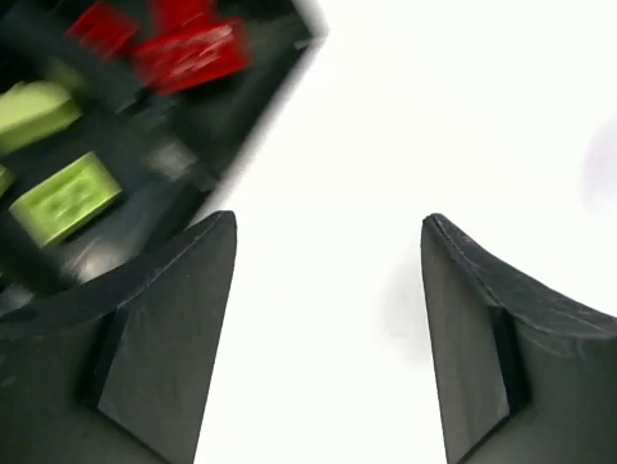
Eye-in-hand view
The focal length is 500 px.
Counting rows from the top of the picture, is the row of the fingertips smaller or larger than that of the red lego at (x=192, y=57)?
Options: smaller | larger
larger
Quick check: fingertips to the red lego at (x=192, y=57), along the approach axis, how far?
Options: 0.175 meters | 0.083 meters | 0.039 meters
0.175 meters
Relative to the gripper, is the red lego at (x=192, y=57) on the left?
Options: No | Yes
Yes
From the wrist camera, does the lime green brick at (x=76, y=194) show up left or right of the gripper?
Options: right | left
left
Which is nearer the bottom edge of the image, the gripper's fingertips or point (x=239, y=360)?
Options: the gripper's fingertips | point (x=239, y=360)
point (x=239, y=360)
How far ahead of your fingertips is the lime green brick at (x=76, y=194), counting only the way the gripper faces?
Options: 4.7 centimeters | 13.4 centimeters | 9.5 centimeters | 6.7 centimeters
9.5 centimeters
